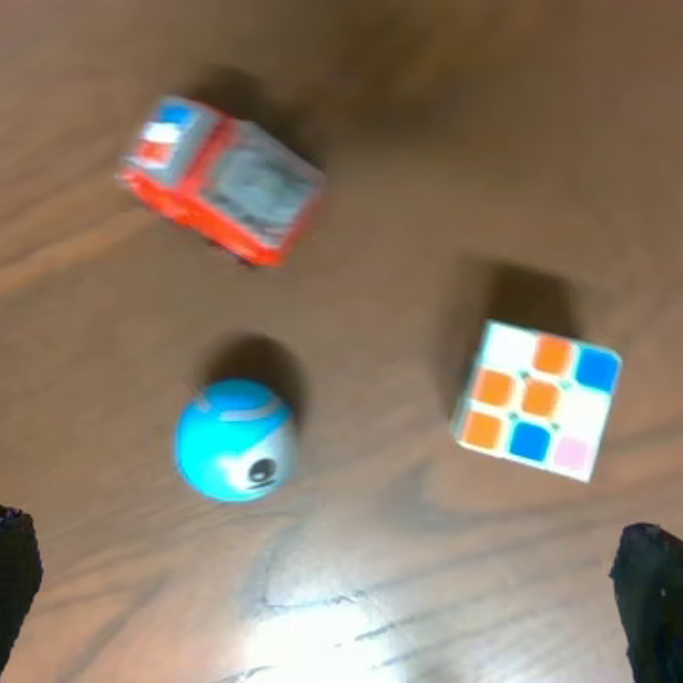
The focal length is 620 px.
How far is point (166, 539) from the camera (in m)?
0.341
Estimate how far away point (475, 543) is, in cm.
31.9
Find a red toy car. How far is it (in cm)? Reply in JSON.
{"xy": [209, 169], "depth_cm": 27.0}
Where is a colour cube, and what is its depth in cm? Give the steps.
Location: (535, 405)
Opposite edges: (469, 379), (606, 418)
Span in pixels = sqrt((606 - 469)**2 + (418 - 379)**2) = 142 px
Real span ~ 5.9 cm
Distance = focal length * real span / span in pixels = 620 * 5.9 / 142 = 25.8 cm
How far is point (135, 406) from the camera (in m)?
0.347
